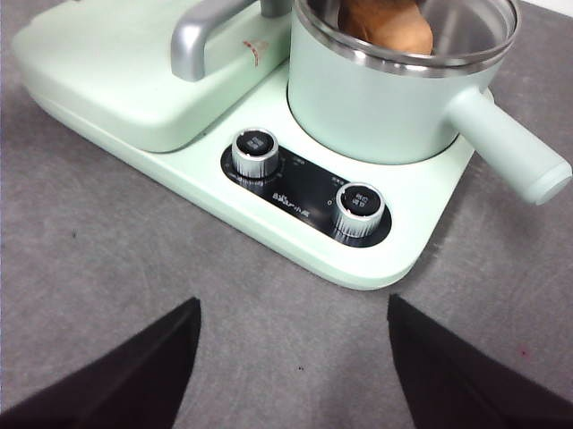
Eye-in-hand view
what sideways move puts the gripper in line with the potatoes at pixel 387,24 (inches)? Number only. Positive means right. 2.6
camera view, up or down, to get the fingers pointed at the potatoes at pixel 387,24 up
tcp to the potatoes at pixel 387,24 along the approach axis, how far
In inches, please. Number only. 8.3
